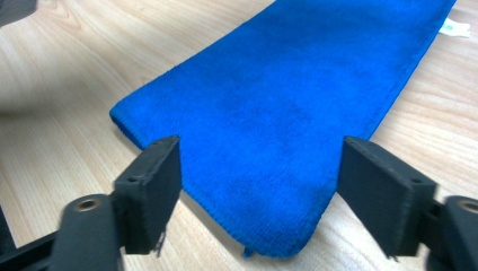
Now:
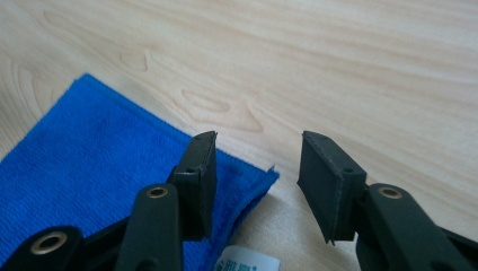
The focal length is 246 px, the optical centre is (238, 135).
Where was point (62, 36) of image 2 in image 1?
out of view
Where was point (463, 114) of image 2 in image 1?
out of view
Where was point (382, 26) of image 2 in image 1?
out of view
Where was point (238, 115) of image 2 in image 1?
out of view
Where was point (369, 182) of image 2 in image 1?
on the gripper
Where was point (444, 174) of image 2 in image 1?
out of view
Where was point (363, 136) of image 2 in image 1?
out of view
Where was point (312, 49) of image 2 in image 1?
out of view
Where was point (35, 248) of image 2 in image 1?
on the gripper
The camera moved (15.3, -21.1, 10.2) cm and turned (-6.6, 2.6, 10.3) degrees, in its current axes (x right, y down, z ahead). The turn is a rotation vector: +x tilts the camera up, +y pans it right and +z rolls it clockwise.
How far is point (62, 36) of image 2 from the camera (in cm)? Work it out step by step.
Same point in image 1: out of view, so can't triangulate
Depth ≈ 21.5 cm
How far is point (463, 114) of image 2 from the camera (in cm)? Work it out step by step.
Same point in image 1: out of view, so can't triangulate
Depth ≈ 12.6 cm
